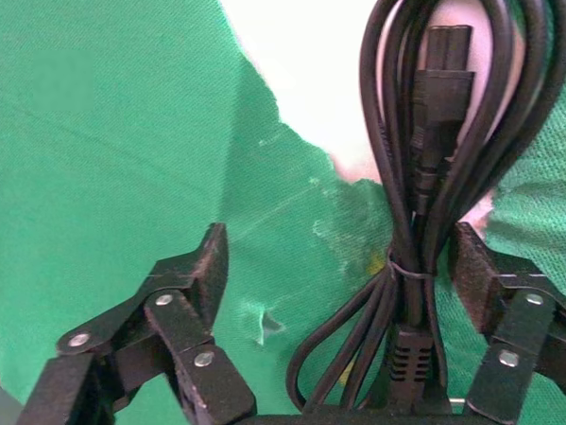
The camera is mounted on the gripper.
Seen from the camera, the point at (99, 30) lies at a depth of 8.9in.
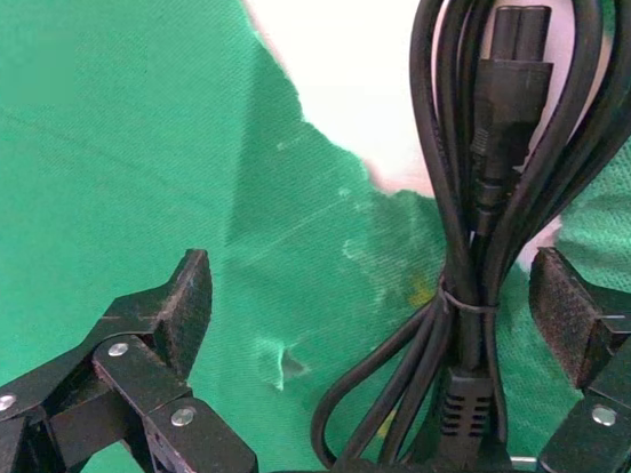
Seen from the camera, the point at (21, 2) lies at a depth of 9.2in.
